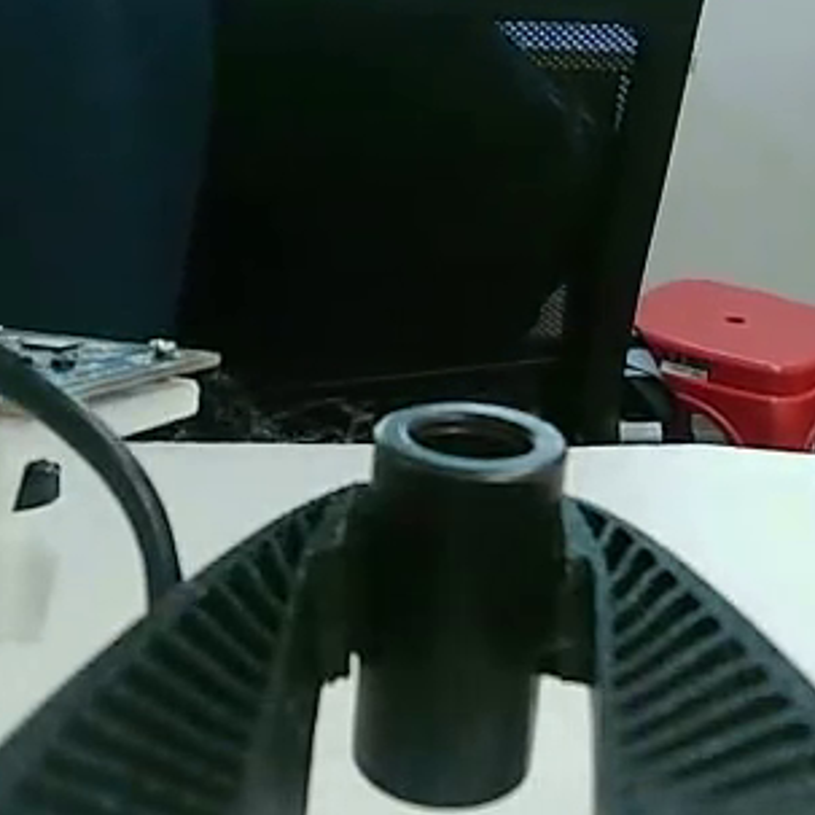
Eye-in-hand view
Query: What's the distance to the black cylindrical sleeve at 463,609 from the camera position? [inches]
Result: 5.1 in.
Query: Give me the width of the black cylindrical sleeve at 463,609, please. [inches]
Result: 0.9 in.
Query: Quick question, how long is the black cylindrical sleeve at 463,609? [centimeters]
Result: 4.5 cm.
